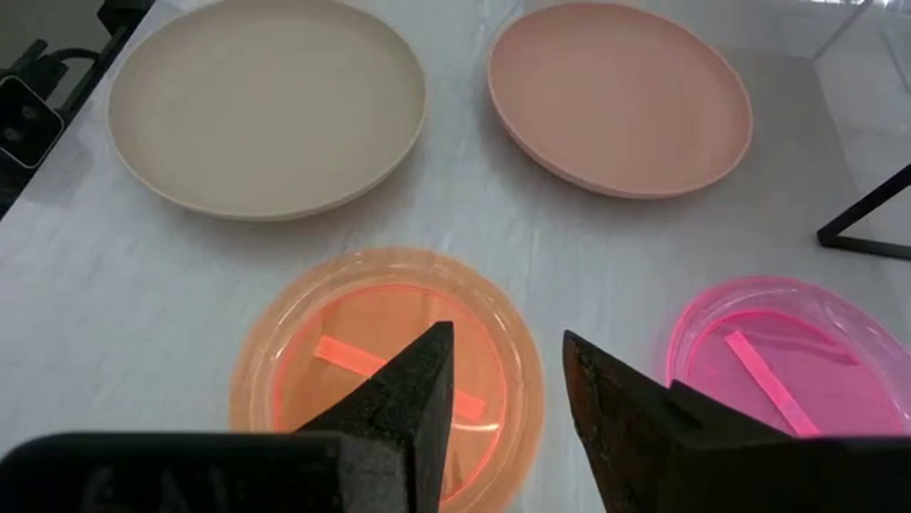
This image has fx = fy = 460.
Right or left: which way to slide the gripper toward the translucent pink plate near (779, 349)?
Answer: right
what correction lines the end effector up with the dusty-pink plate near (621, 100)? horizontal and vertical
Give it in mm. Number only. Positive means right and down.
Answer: (113, -46)
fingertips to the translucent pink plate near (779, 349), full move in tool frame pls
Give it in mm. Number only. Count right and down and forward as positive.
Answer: (176, 87, 136)
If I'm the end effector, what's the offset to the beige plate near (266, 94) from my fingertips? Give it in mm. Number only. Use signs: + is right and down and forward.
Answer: (-144, -51, 242)
